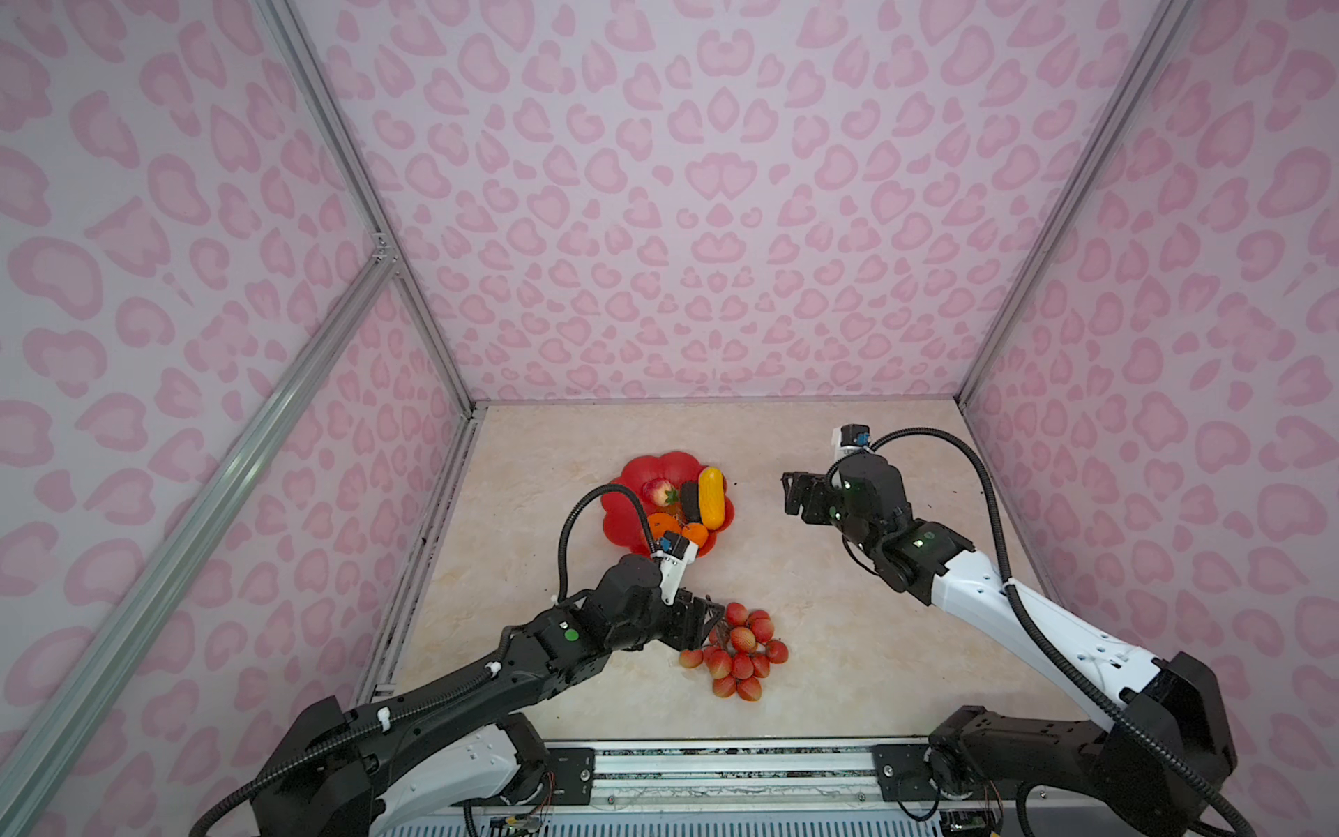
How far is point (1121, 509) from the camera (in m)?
0.842
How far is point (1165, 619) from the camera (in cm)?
76.7
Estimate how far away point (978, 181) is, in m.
0.899
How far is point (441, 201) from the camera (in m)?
0.910
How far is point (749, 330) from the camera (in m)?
1.124
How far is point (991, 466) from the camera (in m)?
1.167
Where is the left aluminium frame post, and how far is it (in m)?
(385, 239), 0.922 m
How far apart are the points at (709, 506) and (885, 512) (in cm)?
42.2
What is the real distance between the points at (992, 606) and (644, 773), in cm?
54.8
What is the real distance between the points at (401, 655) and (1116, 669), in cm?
97.2
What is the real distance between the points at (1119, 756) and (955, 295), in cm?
87.5
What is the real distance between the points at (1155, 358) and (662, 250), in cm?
81.5
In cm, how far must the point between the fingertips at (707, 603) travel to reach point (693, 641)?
9.6
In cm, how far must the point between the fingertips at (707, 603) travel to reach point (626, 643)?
17.5
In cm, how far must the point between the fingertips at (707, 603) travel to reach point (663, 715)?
19.2
